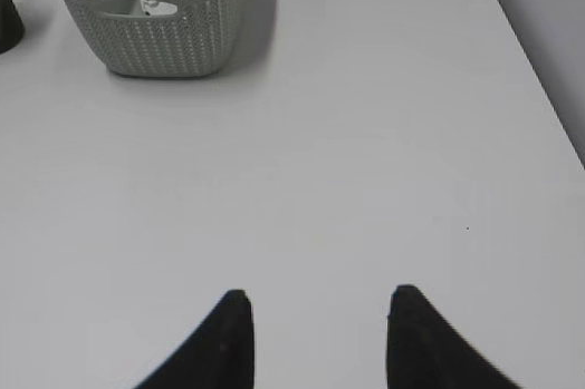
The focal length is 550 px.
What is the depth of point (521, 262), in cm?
40.2
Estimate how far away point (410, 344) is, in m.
0.098
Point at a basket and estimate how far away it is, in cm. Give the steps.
Pixel: (184, 41)
Edges: (75, 21), (239, 21)
Apparent size = 239 − 75 = 164 px
True size ≈ 14.1 cm
Depth = focal length × true size / apparent size = 550 × 14.1 / 164 = 47.3 cm
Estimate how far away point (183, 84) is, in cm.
52.3
